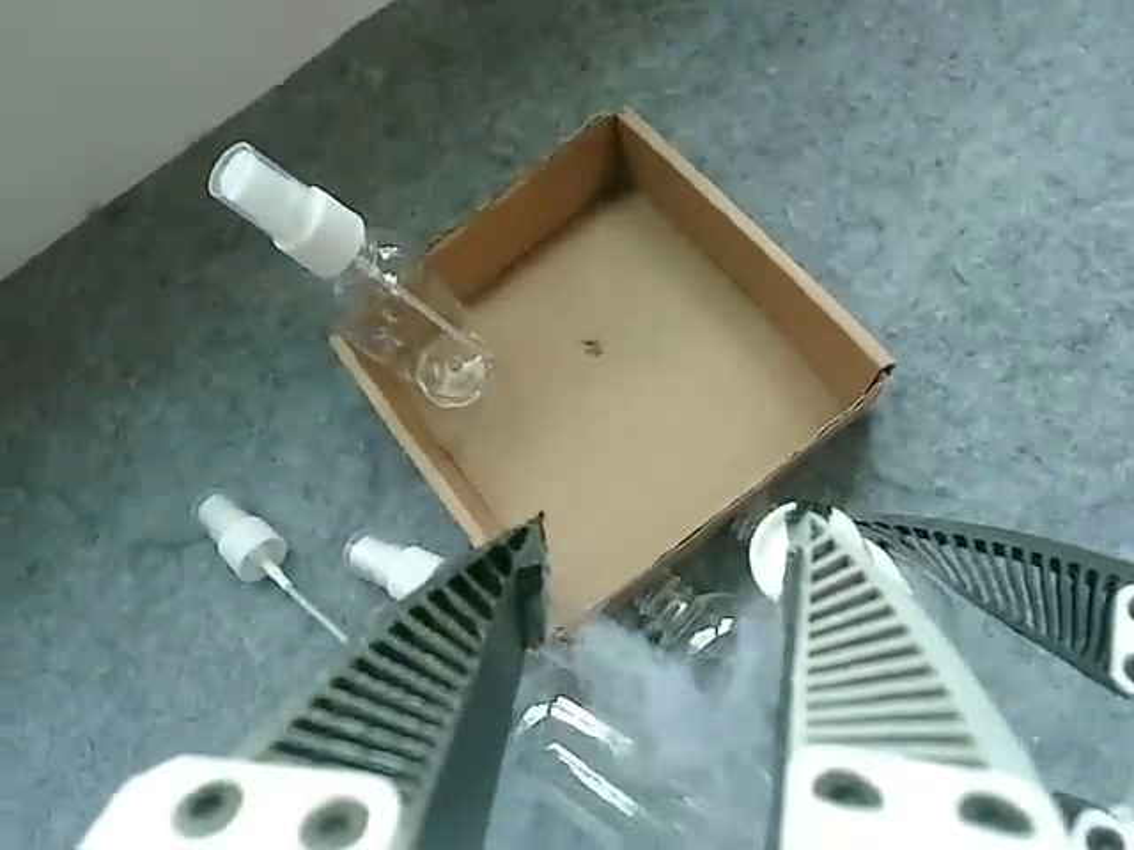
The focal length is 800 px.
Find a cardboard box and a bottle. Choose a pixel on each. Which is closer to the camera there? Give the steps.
Cardboard box: pixel (675, 358), depth ≈ 33.4 cm
Bottle: pixel (403, 317), depth ≈ 27.8 cm
Compare the depths: 27.8 < 33.4
Closer to the camera: bottle
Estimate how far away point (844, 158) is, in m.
0.345
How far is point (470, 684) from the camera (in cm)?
9.8
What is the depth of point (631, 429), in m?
0.329
